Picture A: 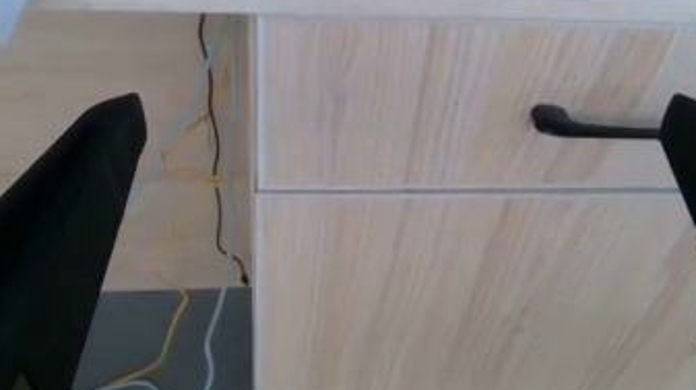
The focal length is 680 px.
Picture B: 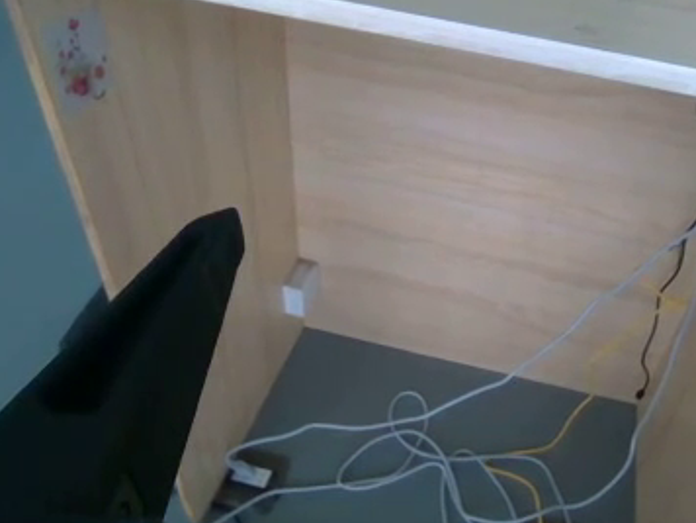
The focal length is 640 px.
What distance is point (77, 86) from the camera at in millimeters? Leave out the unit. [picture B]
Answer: 591
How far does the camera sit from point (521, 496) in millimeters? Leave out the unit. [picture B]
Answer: 1095
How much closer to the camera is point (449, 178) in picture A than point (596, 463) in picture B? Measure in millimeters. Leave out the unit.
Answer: 700
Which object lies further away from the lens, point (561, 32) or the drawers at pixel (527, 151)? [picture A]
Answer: drawers at pixel (527, 151)
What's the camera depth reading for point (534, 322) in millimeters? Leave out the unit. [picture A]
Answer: 558
